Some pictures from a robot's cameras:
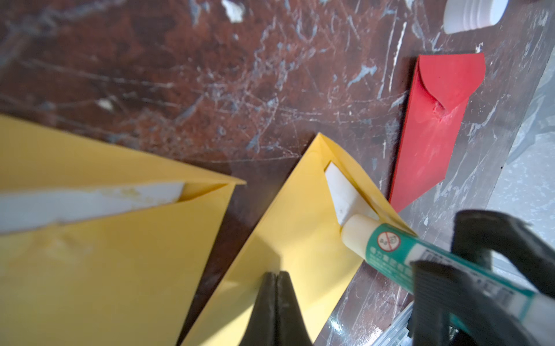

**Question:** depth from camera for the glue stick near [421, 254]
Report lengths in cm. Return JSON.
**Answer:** {"estimate_cm": 8.2}

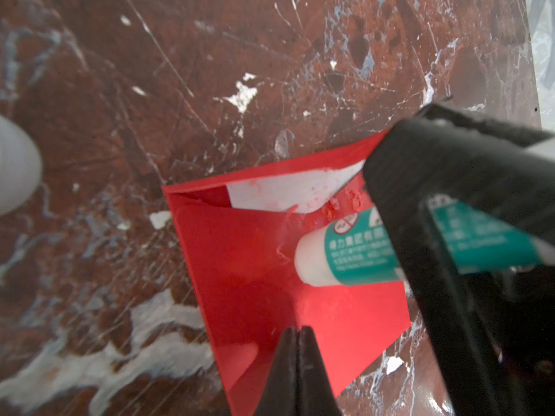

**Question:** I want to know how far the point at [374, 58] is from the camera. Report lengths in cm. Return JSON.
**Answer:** {"estimate_cm": 12.5}

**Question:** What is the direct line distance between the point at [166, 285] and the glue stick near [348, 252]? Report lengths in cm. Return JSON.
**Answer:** {"estimate_cm": 5.9}

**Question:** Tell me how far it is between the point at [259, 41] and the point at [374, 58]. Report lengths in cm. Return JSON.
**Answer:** {"estimate_cm": 7.1}

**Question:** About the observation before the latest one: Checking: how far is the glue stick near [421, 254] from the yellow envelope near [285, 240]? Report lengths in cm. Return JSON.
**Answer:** {"estimate_cm": 5.8}

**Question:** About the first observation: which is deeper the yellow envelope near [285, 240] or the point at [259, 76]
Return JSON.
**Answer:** {"estimate": "yellow envelope near [285, 240]"}

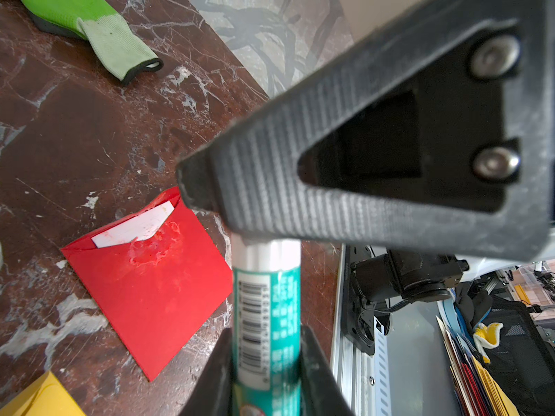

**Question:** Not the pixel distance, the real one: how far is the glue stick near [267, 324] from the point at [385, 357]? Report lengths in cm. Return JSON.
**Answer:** {"estimate_cm": 41.6}

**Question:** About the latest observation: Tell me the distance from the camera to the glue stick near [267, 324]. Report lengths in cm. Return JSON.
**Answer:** {"estimate_cm": 6.3}

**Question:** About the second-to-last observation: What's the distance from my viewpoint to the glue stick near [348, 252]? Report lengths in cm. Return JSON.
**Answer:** {"estimate_cm": 7.2}

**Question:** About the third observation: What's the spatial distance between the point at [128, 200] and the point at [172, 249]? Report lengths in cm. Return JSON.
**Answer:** {"estimate_cm": 5.7}

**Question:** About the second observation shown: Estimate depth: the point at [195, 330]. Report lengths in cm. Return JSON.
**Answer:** {"estimate_cm": 8.3}

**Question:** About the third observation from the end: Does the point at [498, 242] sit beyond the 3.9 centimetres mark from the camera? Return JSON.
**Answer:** {"estimate": true}

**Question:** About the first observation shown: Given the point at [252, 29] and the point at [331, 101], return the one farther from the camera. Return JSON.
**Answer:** {"estimate": "point at [331, 101]"}

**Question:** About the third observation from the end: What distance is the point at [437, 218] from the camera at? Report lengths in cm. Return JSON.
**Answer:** {"estimate_cm": 24.4}

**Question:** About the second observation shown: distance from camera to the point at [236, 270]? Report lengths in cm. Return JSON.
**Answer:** {"estimate_cm": 8.7}

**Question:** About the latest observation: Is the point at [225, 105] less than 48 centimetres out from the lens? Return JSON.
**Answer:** {"estimate": true}

